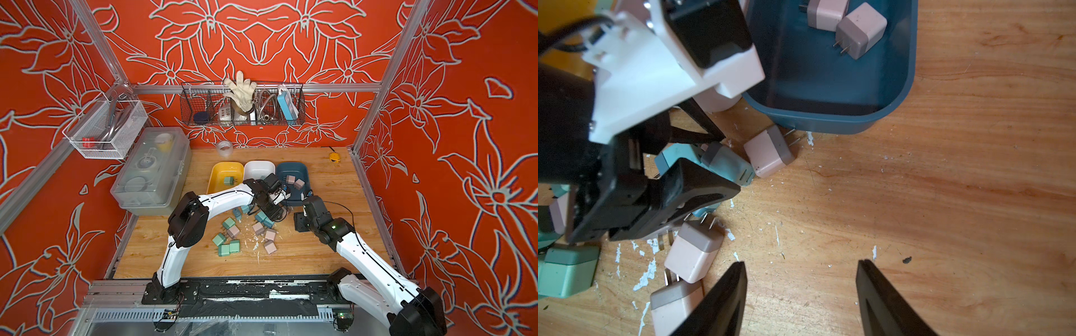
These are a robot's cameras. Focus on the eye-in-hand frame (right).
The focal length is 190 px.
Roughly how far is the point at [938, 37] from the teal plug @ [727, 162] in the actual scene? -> 292 mm
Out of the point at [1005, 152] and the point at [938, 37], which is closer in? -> the point at [1005, 152]
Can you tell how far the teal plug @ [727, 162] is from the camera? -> 192 mm
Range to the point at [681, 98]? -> 99 mm
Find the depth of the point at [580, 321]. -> 220 mm
